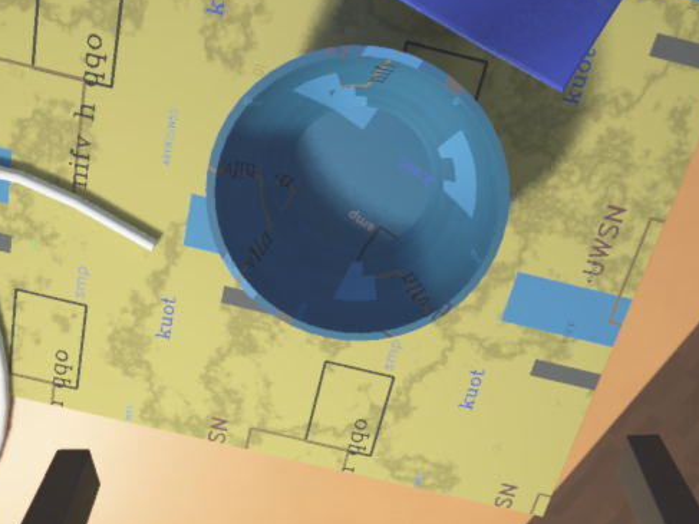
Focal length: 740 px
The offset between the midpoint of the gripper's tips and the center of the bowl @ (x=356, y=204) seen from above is 13 mm.
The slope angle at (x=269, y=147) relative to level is 54°.
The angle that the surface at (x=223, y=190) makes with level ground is 72°.
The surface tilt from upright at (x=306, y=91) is 33°.
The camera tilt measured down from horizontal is 70°.
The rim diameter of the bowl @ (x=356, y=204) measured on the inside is 109 mm.
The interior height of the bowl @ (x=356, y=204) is 40 mm.
